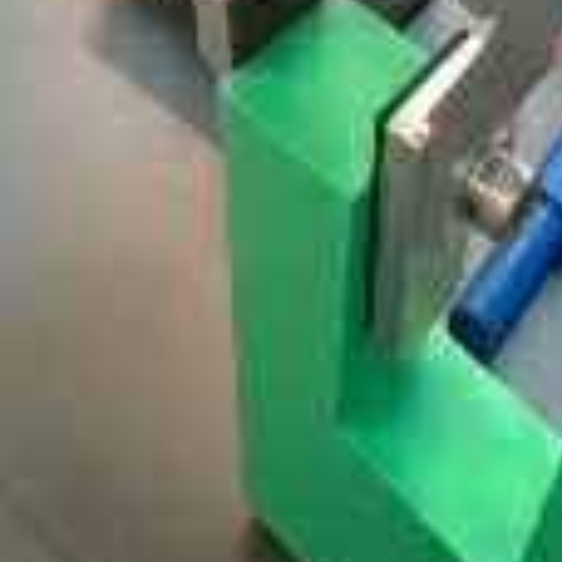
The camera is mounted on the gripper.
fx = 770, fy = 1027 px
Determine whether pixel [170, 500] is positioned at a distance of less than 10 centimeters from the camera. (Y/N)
N.
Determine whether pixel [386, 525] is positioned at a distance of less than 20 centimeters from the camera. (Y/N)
Y.
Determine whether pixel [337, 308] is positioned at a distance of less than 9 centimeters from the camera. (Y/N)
N.
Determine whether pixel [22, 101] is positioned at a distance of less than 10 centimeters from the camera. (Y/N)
N.
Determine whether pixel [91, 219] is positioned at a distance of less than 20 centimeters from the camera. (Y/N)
N.
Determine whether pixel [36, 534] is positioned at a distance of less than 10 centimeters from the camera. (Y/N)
N.
